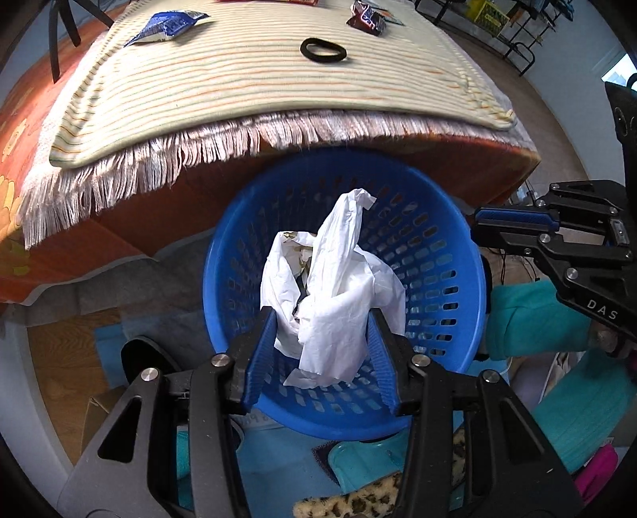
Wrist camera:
Input: Which has the larger depth value, the surface at (x=132, y=143) or the open blue basket at (x=430, y=271)?
Output: open blue basket at (x=430, y=271)
Input: How far away from the viewer does the crumpled white plastic bag at (x=339, y=279) sit? (in m) Just the number.
Output: 0.118
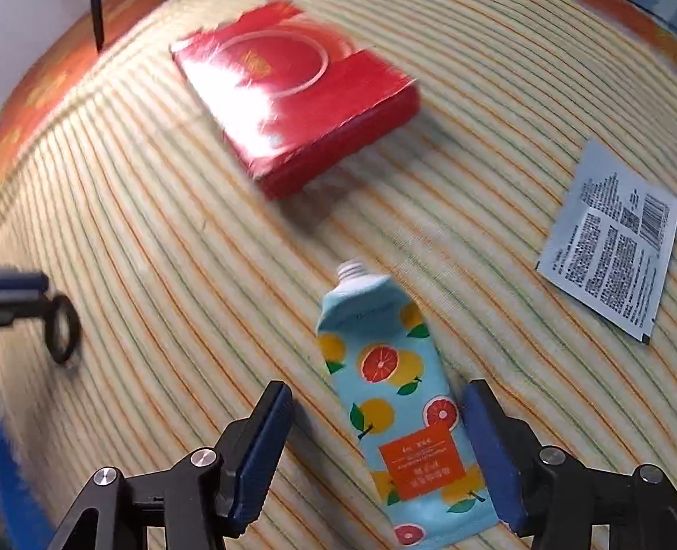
Input: Which has the larger depth value, the surface at (x=632, y=329) or the surface at (x=219, y=462)?
Output: surface at (x=632, y=329)
Input: How far away from the viewer does the surface at (x=351, y=446) sit? (in m) Just the number.
Output: 0.112
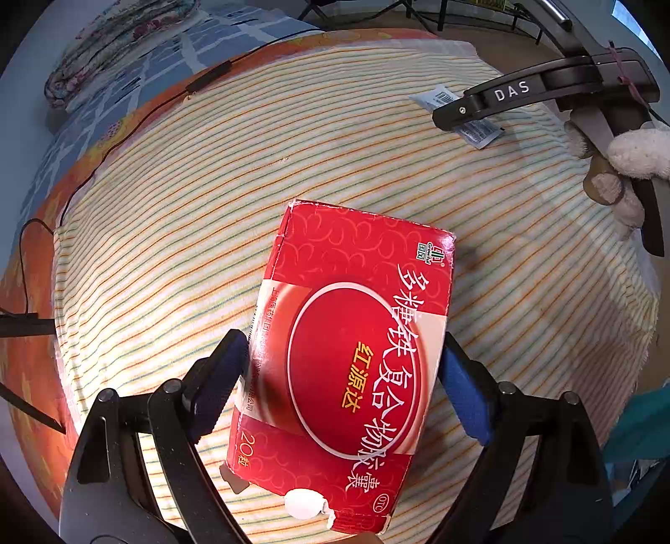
Input: Which has the larger depth value, the red medicine box at (x=347, y=364) or the striped blanket at (x=167, y=234)?
Output: striped blanket
Input: How far away from the viewer does the surface at (x=403, y=237) sit? (in m) Just the number.
Output: 0.104
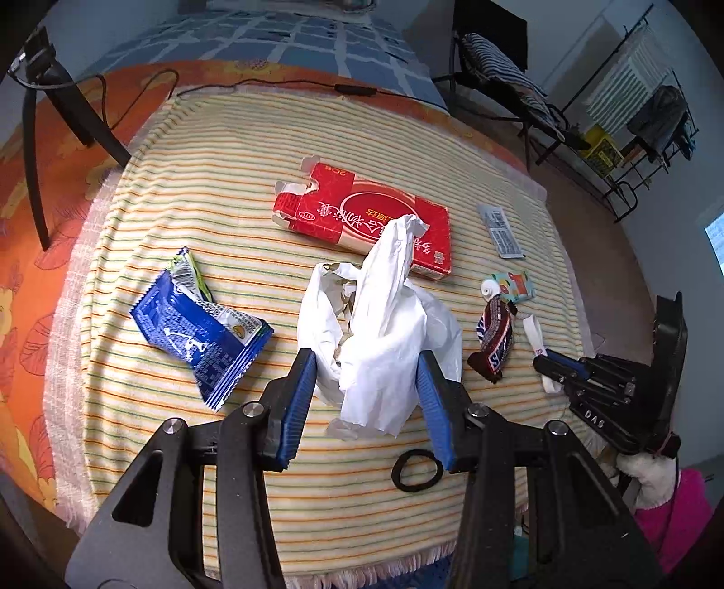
Input: Which has the larger depth value, the striped cloth at (x=226, y=204) or the surface at (x=194, y=498)?
Output: striped cloth at (x=226, y=204)
Input: How far away from the viewer does the crumpled white plastic bag at (x=385, y=326) sit? (in m) Just the number.
Output: 0.117
